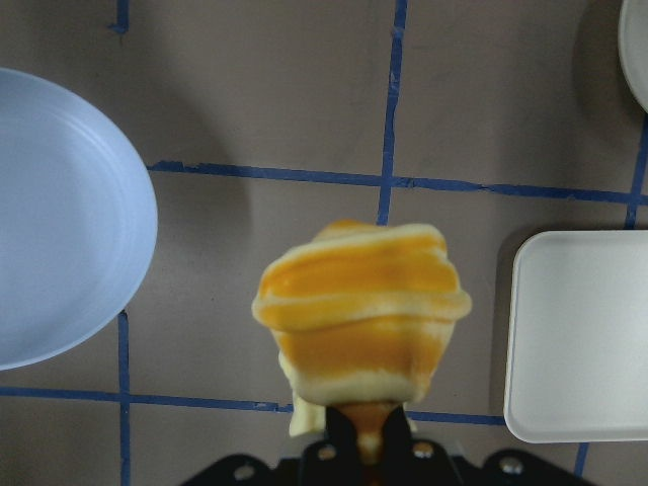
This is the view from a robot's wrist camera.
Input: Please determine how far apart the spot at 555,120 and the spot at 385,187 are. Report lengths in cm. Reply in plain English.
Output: Going straight from the spot at 555,120 to the spot at 385,187 covers 16.7 centimetres.
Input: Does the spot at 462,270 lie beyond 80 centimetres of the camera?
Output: No
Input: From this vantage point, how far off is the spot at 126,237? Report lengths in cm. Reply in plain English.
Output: The range from the camera to the spot at 126,237 is 43.8 centimetres.
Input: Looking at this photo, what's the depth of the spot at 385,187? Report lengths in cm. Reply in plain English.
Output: From the lens, the spot at 385,187 is about 44.4 centimetres away.
